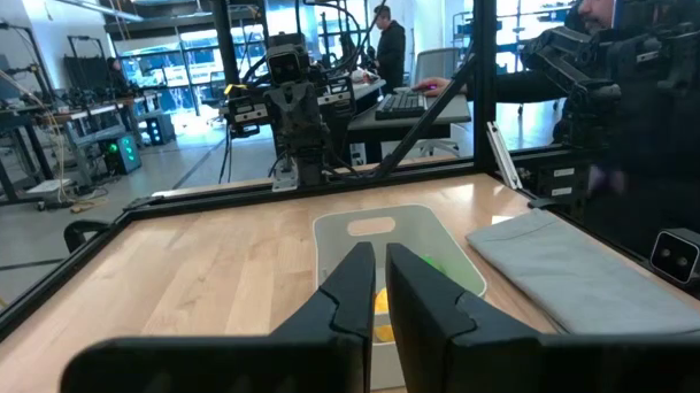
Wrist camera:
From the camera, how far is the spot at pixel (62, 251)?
Roughly 2.64 metres
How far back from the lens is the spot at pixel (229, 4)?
Roughly 1.21 metres
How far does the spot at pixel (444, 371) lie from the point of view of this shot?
Roughly 0.06 metres
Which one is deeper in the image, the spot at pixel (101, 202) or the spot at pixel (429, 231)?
The spot at pixel (101, 202)
